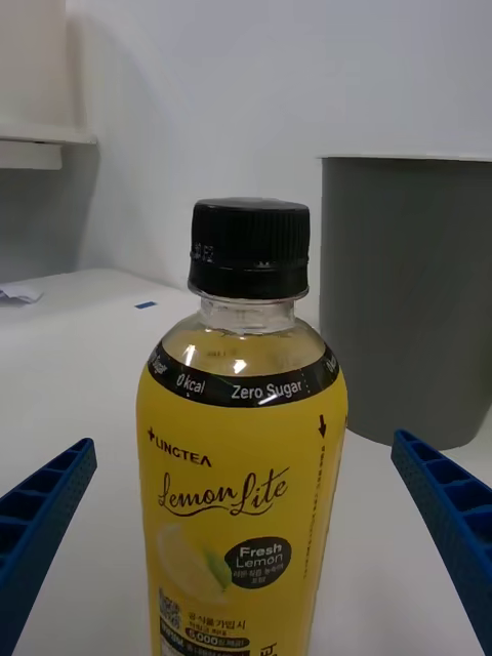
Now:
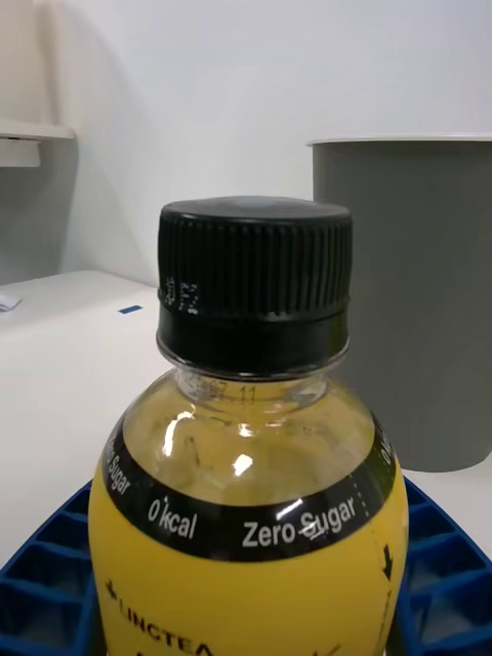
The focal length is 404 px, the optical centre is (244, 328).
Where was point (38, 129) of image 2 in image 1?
[63, 135]
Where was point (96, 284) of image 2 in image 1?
[113, 281]
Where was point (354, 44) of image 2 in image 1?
[361, 67]
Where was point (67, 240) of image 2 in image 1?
[85, 239]
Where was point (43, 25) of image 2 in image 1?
[71, 38]
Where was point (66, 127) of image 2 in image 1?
[89, 133]
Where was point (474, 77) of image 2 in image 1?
[467, 100]
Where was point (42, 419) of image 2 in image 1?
[72, 398]
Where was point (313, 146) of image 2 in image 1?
[321, 159]
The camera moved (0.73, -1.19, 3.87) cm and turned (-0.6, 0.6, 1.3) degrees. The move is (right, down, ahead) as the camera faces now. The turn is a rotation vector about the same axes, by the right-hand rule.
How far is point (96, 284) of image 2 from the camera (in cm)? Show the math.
Same point in image 1: (113, 281)
Lens distortion: small
With the camera's turn undone = (113, 281) rotated by (0.6, -0.6, -1.3) degrees = (107, 280)
Disparity in x = 107 − 96 = 11 px
Pixels from centre = 107 − 244 = -137 px
Depth = (focal length × move right − pixels from centre × move ahead) ÷ disparity = (404 × 0.73 − (-137) × 3.87) ÷ 11 = (294.92 − (-530.19)) ÷ 11 = 825.11 ÷ 11 = 75.0 cm
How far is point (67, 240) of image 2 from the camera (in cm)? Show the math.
Same point in image 1: (85, 239)
Lens distortion: small
With the camera's turn undone = (85, 239) rotated by (0.6, -0.6, -1.3) degrees = (78, 238)
Disparity in x = 78 − 67 = 11 px
Pixels from centre = 78 − 244 = -166 px
Depth = (focal length × move right − pixels from centre × move ahead) ÷ disparity = (404 × 0.73 − (-166) × 3.87) ÷ 11 = (294.92 − (-642.42)) ÷ 11 = 937.34 ÷ 11 = 85.2 cm
